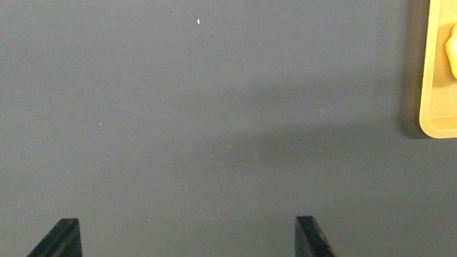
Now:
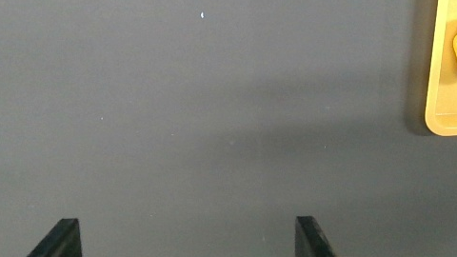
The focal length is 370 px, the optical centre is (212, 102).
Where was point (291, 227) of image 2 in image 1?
[291, 227]
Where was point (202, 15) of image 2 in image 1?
[198, 22]
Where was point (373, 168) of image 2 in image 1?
[369, 171]
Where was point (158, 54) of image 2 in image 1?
[156, 60]
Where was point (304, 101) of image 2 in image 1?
[300, 105]
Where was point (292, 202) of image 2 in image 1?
[290, 205]
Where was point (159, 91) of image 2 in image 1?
[157, 97]
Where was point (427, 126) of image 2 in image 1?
[422, 129]
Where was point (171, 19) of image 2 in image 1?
[168, 26]
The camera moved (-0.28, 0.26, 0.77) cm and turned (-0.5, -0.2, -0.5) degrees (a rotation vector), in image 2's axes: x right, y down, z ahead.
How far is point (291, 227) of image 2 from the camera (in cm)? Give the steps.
Match in image 1: (291, 227)
Lens distortion: small
With the camera's turn undone = (291, 227) rotated by (0.5, 0.2, 0.5) degrees = (291, 224)
Parallax in y = 224 - 227 = -3 px, too small to triangulate
Estimated depth: about 61.9 cm
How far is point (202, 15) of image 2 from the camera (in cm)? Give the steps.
Match in image 1: (198, 22)
Lens distortion: small
With the camera's turn undone = (198, 22) rotated by (0.5, 0.2, 0.5) degrees = (200, 19)
Parallax in y = 19 - 15 = 4 px, too small to triangulate
Estimated depth: about 52.6 cm
